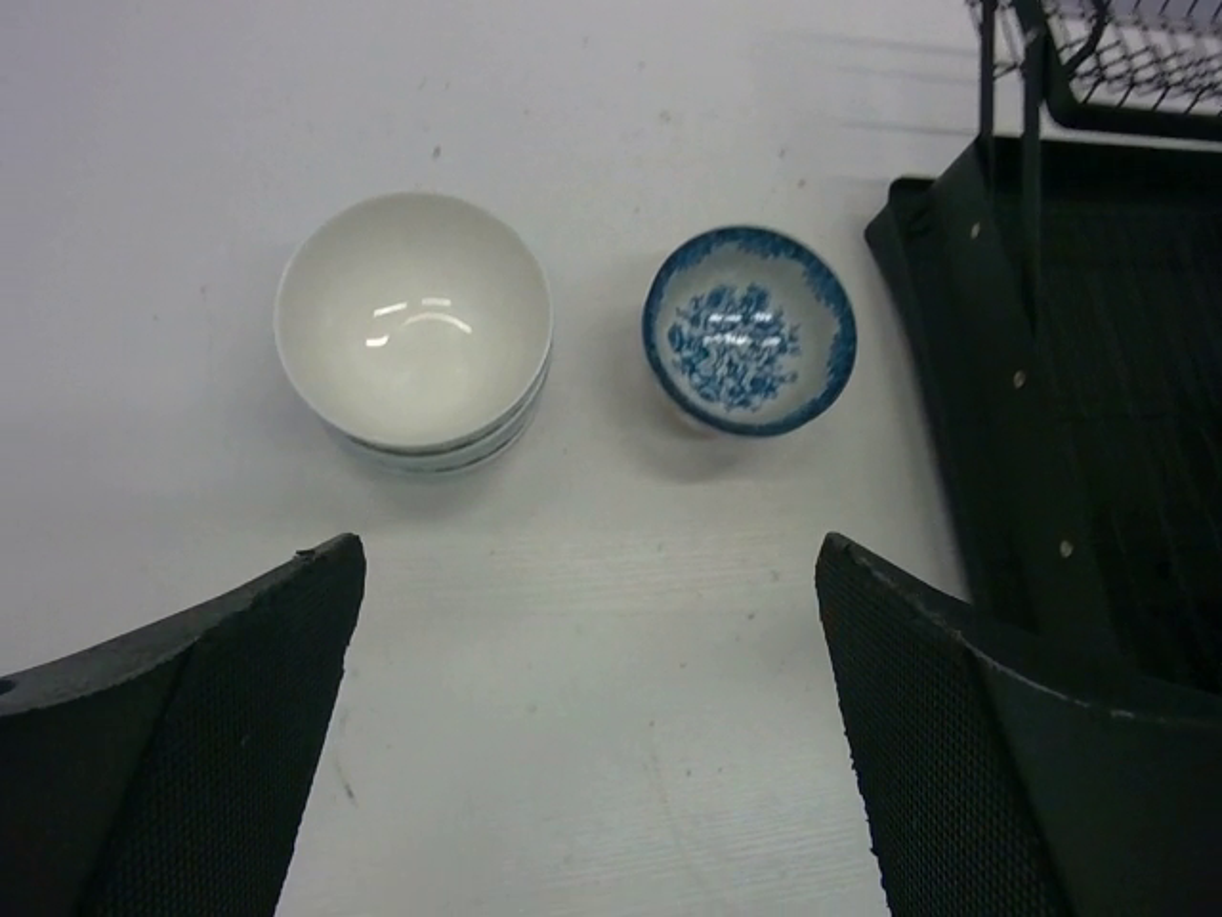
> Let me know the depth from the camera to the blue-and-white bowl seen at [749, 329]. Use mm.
446 mm
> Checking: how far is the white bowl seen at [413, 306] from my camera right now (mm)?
327 mm
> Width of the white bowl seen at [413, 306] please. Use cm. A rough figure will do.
11 cm
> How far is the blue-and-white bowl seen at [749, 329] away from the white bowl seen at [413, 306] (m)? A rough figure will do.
0.21 m
